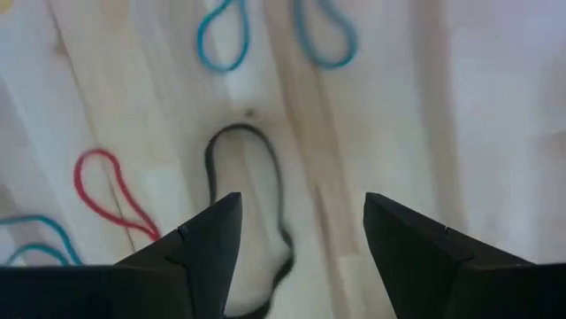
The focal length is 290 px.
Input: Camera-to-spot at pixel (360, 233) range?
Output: 198 millimetres
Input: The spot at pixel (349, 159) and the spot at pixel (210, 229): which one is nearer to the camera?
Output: the spot at pixel (210, 229)
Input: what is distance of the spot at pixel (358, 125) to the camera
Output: 180 millimetres
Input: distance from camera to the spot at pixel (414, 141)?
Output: 181 millimetres
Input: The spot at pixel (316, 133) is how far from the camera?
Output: 181 millimetres
